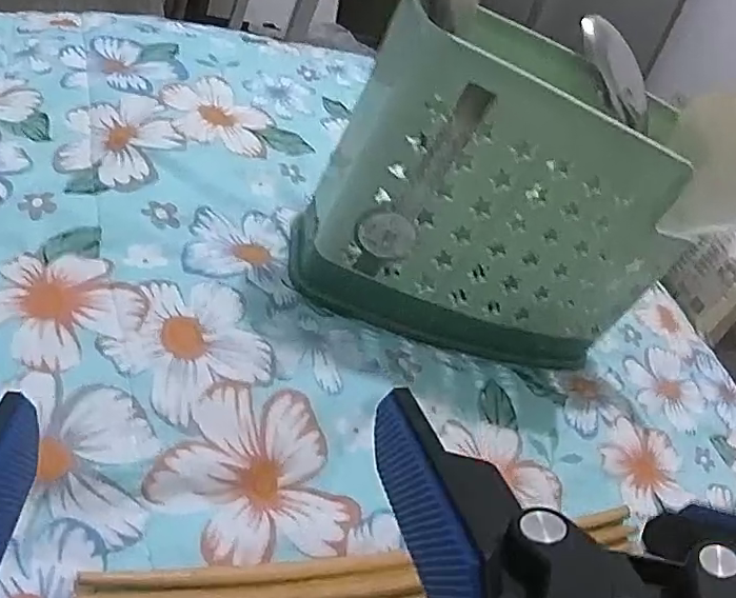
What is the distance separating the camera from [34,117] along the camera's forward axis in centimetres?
29.6

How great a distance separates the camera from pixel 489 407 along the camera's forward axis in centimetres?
28.9

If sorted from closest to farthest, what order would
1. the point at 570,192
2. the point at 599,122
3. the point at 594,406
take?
1. the point at 599,122
2. the point at 570,192
3. the point at 594,406

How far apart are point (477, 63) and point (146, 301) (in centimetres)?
15.2

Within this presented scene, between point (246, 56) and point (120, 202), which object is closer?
point (120, 202)

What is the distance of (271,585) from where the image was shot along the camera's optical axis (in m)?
0.184

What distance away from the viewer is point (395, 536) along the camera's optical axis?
8.73 inches

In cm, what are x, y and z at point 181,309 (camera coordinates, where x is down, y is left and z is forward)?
(0.4, 7.2, 24.3)

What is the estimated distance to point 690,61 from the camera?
80.99 inches

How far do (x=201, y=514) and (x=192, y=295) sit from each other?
0.304ft

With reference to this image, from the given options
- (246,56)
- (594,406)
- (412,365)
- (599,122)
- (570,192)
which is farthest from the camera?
(246,56)

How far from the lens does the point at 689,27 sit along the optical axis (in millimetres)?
2040

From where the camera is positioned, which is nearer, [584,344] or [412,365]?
[412,365]

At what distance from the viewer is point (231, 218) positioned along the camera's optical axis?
0.994ft

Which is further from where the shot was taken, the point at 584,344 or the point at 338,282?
the point at 584,344

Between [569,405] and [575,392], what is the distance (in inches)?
0.54

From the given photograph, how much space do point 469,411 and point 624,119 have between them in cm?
14.7

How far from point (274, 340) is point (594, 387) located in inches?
7.34

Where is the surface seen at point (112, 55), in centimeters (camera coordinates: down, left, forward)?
(-15.0, 15.2, 35.3)

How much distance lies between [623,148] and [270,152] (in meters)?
0.195

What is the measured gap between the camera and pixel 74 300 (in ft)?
0.747

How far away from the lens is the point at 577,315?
319mm

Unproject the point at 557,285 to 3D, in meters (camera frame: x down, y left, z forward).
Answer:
(-0.005, -0.091, 0.299)
